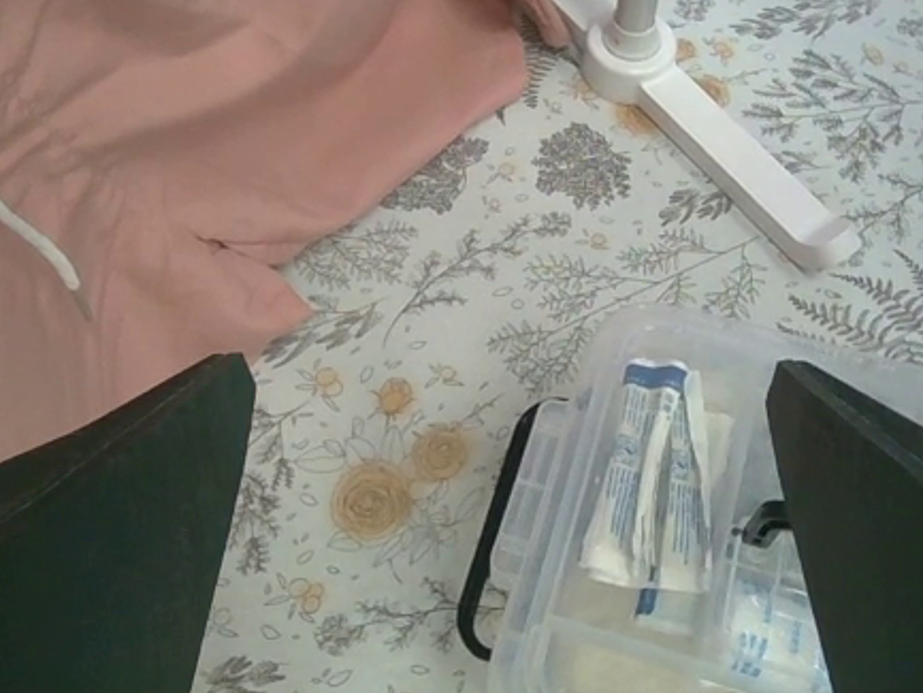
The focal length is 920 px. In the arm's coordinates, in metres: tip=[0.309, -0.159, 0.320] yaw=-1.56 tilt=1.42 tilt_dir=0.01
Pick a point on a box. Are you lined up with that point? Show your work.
Box: pixel (612, 689)
Spot straight below the gripper: (508, 604)
Gap right in the image ≈ 0.034 m
Gap up in the image ≈ -0.025 m
Image right, in the arm's axes = (cos(yaw), sin(yaw)) = (cos(-1.56), sin(-1.56)) = (0.011, -1.000)
Image up, in the arm's axes = (-sin(yaw), cos(yaw)) = (1.000, 0.011)
Move = gap right * image right + gap up * image up = 0.034 * (0.011, -1.000) + (-0.025) * (1.000, 0.011) = (-0.025, -0.034) m
Target = tip + move = (0.309, -0.159) + (-0.025, -0.034) = (0.284, -0.193) m
Length of the move = sqrt((-0.025)^2 + (-0.034)^2) = 0.042 m
Lined up (within 0.02 m)? 0.042 >= 0.02, so no
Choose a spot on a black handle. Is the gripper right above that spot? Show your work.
Black handle: pixel (463, 615)
Spot straight below the gripper: (508, 604)
Gap right in the image ≈ -0.021 m
Gap up in the image ≈ 0.019 m
Image right, in the arm's axes = (cos(yaw), sin(yaw)) = (cos(-1.56), sin(-1.56)) = (0.011, -1.000)
Image up, in the arm's axes = (-sin(yaw), cos(yaw)) = (1.000, 0.011)
Move = gap right * image right + gap up * image up = -0.021 * (0.011, -1.000) + 0.019 * (1.000, 0.011) = (0.019, 0.021) m
Target = tip + move = (0.309, -0.159) + (0.019, 0.021) = (0.328, -0.138) m
Length of the move = sqrt(0.019^2 + 0.021^2) = 0.028 m
Lined up (within 0.02 m)? 0.028 >= 0.02, so no
